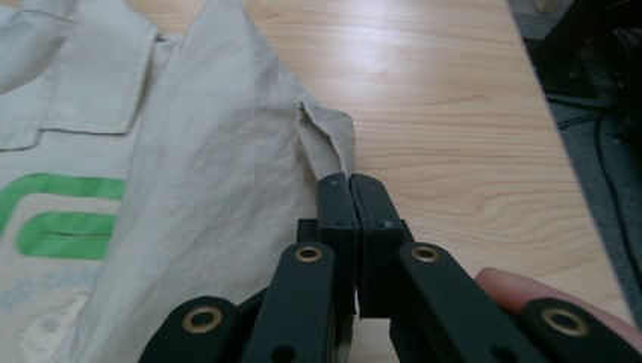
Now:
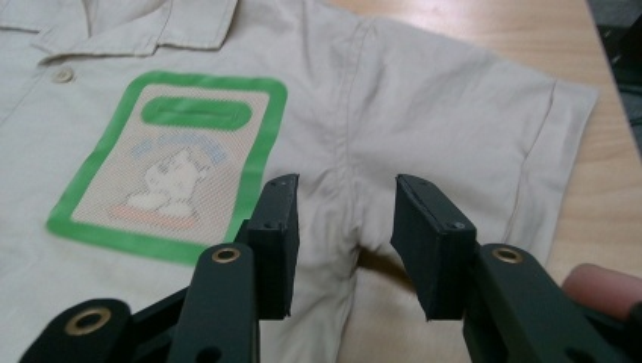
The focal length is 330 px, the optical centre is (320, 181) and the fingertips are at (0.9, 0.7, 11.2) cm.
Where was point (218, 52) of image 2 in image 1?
[126, 136]
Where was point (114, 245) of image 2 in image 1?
out of view
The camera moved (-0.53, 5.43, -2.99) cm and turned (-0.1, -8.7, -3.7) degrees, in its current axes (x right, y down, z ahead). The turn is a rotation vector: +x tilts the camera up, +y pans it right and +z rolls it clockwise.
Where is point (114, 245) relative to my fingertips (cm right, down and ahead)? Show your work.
In image 1: out of view, so can't triangulate
Depth ≈ 13.3 cm
Right of the camera = (x - centre x) · depth / focal length = (114 - 320) · 13.3 / 330 = -8.3 cm
Down from the camera = (y - centre y) · depth / focal length = (245 - 181) · 13.3 / 330 = 2.6 cm
From the fingertips = (right, down, depth) - fingertips = (-8.3, 2.6, 13.3) - (0.9, 0.7, 11.2) = (-9.2, 1.9, 2.1) cm
Between the fingers? no
